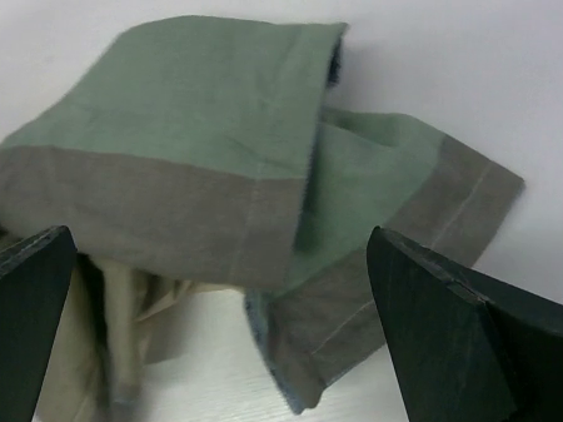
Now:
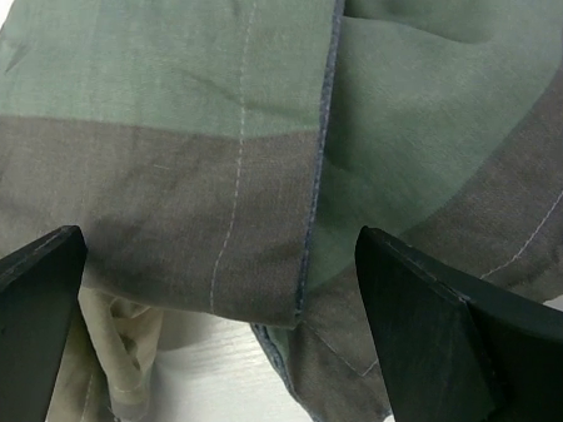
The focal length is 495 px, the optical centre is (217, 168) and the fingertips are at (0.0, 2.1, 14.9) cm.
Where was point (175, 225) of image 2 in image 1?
[209, 228]
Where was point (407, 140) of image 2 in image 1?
[349, 196]
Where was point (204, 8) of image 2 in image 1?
[242, 102]
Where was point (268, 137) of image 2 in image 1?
[274, 179]
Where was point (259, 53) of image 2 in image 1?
[273, 132]
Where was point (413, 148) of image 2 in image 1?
[352, 201]
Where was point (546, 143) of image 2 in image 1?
[427, 209]
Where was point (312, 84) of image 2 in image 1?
[303, 152]
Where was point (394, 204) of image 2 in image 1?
[339, 236]
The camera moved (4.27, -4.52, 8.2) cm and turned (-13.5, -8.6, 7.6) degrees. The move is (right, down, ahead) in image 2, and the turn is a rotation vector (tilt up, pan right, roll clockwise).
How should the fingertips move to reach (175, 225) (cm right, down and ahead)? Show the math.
Same point in image 1: (209, 228)
Lens distortion: small
Without the rotation = (209, 228) rotated by (13.5, 8.6, -7.6) degrees = (284, 106)
Shift in y = 106 - 225 = -119 px
Pixels from centre = 106 - 168 = -62 px
Depth = (focal length * move down - pixels from centre * move ahead) / shift = (495 * (-4.52) - (-62) * 8.2) / (-119) = (-2237.4 - (-508.4)) / (-119) = -1729 / (-119) = 14.5 cm
Right of the camera = (x - centre x) * depth / focal length = (175 - 217) * 14.5 / 495 = -1.2 cm
Down from the camera = (y - centre y) * depth / focal length = (225 - 168) * 14.5 / 495 = 1.7 cm
Offset = (right, down, depth) - fingertips = (-1.2, 1.7, 14.5) - (0.0, 2.1, 14.9) = (-1.2, -0.4, -0.4) cm
Between the fingers? yes
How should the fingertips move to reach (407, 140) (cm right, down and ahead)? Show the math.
Same point in image 1: (349, 196)
Lens distortion: small
Without the rotation = (349, 196) rotated by (13.5, 8.6, -7.6) degrees = (431, 52)
Shift in y = 52 - 140 = -88 px
Pixels from centre = 52 - 168 = -116 px
Depth = (focal length * move down - pixels from centre * move ahead) / shift = (495 * (-4.52) - (-116) * 8.2) / (-88) = (-2237.4 - (-951.2)) / (-88) = -1286.2 / (-88) = 14.6 cm
Right of the camera = (x - centre x) * depth / focal length = (407 - 217) * 14.6 / 495 = 5.6 cm
Down from the camera = (y - centre y) * depth / focal length = (140 - 168) * 14.6 / 495 = -0.8 cm
Offset = (right, down, depth) - fingertips = (5.6, -0.8, 14.6) - (0.0, 2.1, 14.9) = (5.6, -2.9, -0.3) cm
Between the fingers? no
